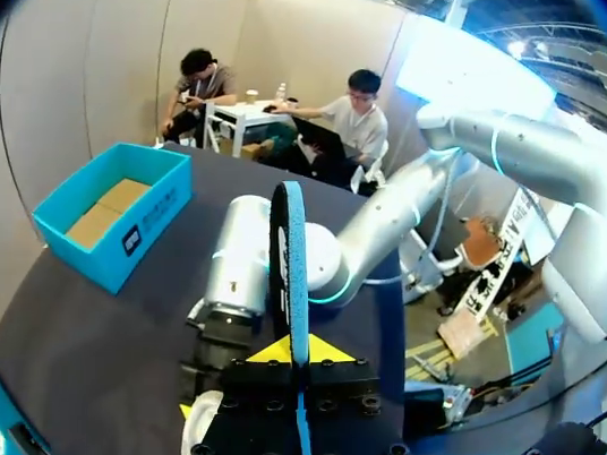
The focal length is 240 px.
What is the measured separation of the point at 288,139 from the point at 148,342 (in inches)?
68.45

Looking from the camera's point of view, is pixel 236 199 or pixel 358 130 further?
pixel 358 130

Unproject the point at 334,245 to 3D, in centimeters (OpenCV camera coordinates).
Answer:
(4.4, 2.4, 33.3)

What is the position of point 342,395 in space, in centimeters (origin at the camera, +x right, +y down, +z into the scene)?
(1.4, 5.9, 6.9)

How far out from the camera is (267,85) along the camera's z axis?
1.95 metres

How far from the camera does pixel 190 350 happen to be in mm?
359

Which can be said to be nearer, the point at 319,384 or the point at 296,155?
the point at 319,384

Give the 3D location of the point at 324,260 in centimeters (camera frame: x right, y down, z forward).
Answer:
(2.8, 4.5, 32.0)

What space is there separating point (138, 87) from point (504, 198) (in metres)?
3.28

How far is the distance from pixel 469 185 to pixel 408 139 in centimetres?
62.9

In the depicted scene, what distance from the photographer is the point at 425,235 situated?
52.71 inches

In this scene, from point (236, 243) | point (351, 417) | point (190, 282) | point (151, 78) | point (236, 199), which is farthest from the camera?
point (151, 78)

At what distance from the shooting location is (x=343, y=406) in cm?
6.3

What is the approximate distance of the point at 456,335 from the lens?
1.38 meters

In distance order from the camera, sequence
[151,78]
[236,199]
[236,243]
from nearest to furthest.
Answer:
[236,243], [236,199], [151,78]

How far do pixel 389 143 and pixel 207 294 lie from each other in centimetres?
185.1

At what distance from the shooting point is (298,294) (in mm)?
91

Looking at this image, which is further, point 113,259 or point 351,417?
point 113,259

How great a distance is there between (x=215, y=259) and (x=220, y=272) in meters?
0.03

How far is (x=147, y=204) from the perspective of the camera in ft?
1.44

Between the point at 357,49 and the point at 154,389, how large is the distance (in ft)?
7.25

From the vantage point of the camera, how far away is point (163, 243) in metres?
0.51

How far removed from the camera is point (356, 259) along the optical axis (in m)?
0.38
